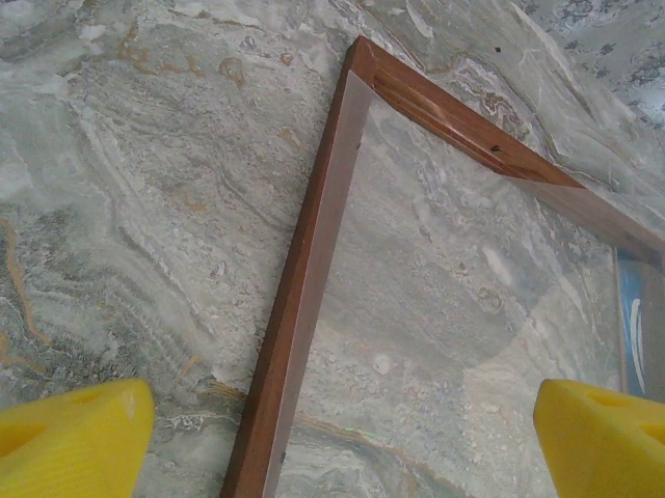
Operator: What margin of depth does point x=460, y=162 have over point x=458, y=394, in cm?
Robot: 4.5 cm.
Operator: Not the pixel distance, the real one: how far is point x=501, y=238 from point x=548, y=461, in cm?
Robot: 20.9 cm.
Operator: How far into the scene is point x=154, y=352, counting from the camera, in cm?
Robot: 16.0 cm.
